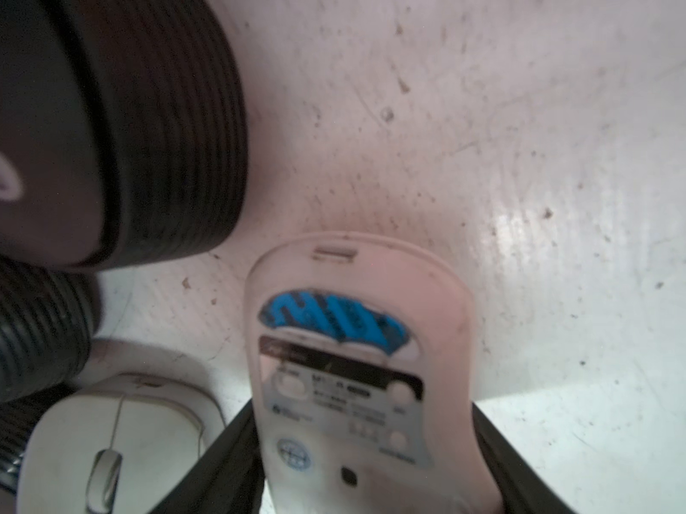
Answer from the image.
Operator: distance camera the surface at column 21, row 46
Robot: 3.8 cm
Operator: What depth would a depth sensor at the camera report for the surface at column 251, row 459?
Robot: 8.3 cm
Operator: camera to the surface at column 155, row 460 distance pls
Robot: 9.3 cm
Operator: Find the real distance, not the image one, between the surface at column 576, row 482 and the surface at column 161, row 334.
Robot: 16.5 cm
